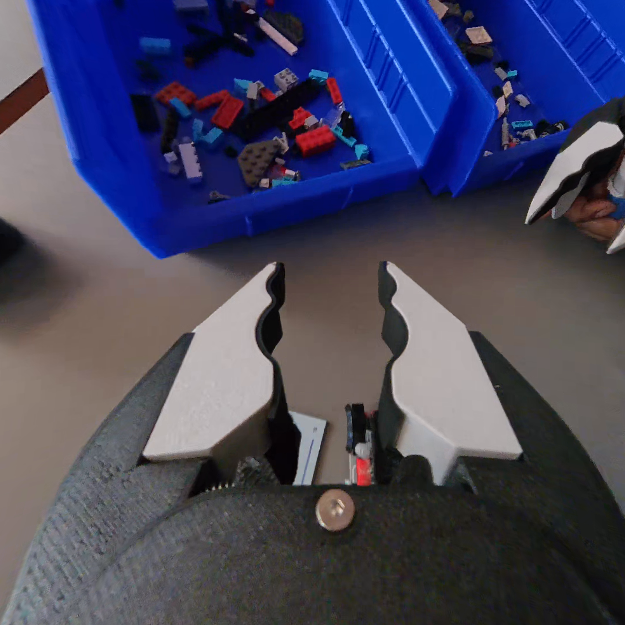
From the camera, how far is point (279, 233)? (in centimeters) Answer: 25.9 cm
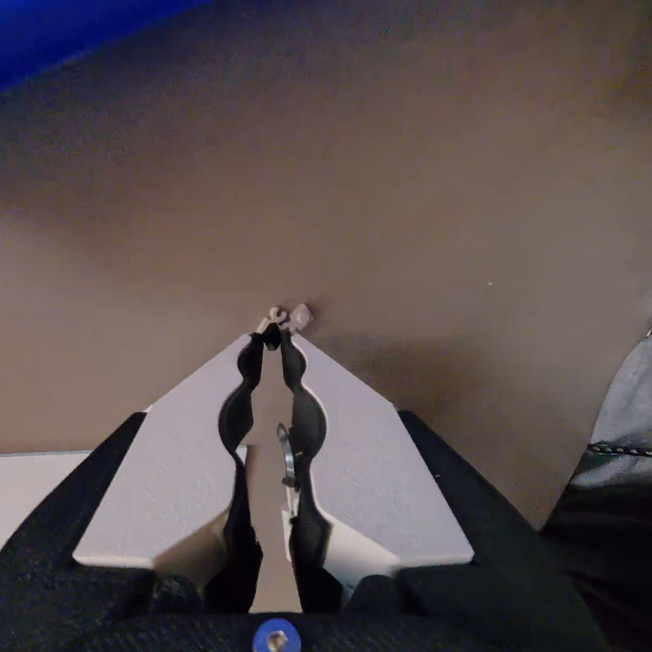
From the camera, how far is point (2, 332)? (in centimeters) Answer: 11.8 cm
